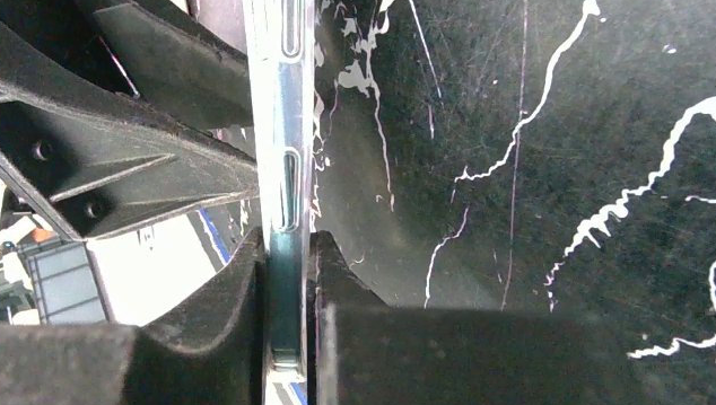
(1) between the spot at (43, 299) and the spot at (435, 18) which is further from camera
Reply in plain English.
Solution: I think the spot at (43, 299).
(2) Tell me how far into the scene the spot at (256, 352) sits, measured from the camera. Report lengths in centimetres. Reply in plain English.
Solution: Roughly 9.8cm.
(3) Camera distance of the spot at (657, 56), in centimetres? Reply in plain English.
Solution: Around 8.7cm.
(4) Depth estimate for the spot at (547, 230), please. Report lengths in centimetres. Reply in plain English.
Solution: About 11.9cm.
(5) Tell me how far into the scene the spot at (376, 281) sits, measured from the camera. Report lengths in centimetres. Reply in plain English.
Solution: 19.9cm, roughly.
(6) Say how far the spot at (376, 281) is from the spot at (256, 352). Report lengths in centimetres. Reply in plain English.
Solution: approx 10.5cm
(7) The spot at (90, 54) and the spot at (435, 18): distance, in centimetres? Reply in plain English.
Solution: I'd say 13.1cm.
